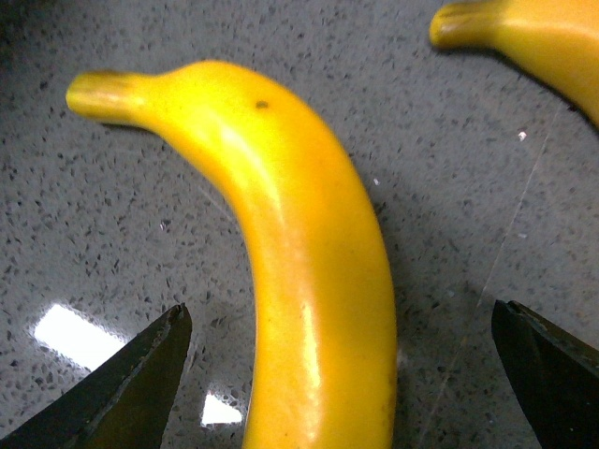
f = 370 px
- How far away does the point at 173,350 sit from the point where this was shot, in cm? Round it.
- 9 cm
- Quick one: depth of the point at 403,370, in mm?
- 123 mm
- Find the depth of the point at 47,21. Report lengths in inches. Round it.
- 6 in
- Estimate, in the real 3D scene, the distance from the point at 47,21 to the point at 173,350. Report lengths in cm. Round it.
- 15 cm
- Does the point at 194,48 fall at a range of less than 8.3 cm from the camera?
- no
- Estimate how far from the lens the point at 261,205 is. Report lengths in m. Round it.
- 0.10 m
